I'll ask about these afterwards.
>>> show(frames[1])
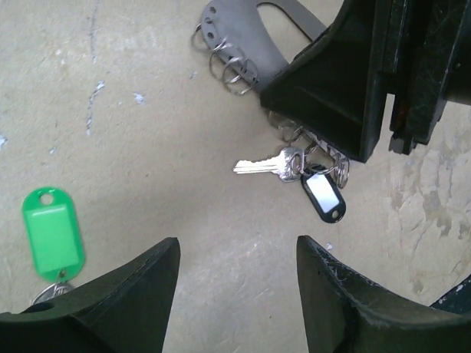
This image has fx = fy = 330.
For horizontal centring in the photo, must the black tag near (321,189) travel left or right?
left

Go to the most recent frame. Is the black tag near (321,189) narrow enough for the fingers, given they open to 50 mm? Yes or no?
Yes.

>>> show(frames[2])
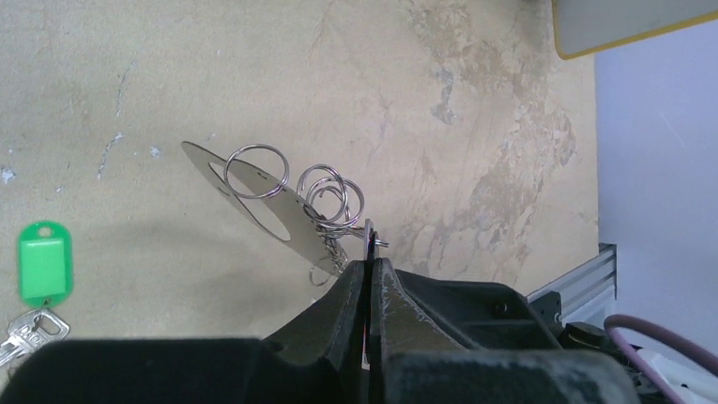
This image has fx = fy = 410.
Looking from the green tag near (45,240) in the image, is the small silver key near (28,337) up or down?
down

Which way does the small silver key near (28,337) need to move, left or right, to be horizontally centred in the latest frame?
right

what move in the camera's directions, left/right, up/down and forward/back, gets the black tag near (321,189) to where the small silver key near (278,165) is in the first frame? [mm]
left by 31, up by 17 and back by 9

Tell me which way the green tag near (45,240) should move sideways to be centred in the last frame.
right

